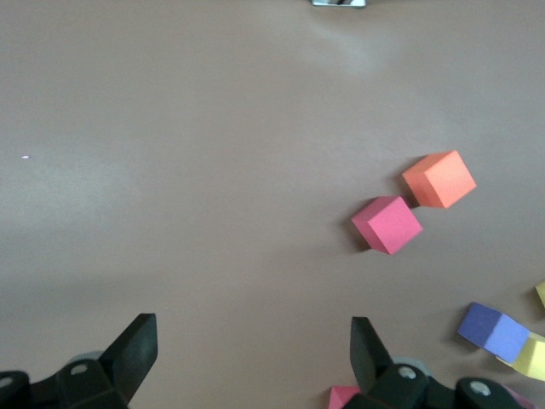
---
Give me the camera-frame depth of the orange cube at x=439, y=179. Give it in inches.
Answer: ~18.4 inches.
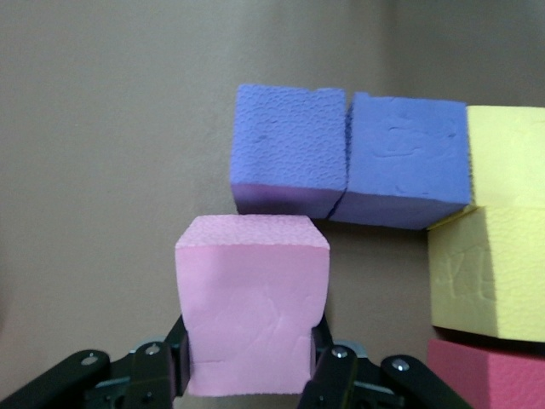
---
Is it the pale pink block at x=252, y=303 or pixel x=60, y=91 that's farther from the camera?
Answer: Pixel x=60, y=91.
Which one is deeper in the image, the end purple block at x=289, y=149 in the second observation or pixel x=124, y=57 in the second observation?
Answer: Pixel x=124, y=57 in the second observation.
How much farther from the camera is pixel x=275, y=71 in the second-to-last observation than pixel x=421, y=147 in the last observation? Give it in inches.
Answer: 12.3 inches.
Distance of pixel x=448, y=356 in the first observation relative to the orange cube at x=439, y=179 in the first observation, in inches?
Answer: ~12.1 inches.
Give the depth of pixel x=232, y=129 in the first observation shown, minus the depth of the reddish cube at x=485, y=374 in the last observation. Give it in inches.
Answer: 13.0 inches.
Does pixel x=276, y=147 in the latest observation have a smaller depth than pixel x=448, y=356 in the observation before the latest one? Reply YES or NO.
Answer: YES.
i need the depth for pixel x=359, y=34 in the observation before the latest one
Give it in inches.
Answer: ~19.7 inches.
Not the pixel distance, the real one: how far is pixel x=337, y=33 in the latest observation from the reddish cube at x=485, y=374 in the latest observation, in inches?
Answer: ~9.8 inches.
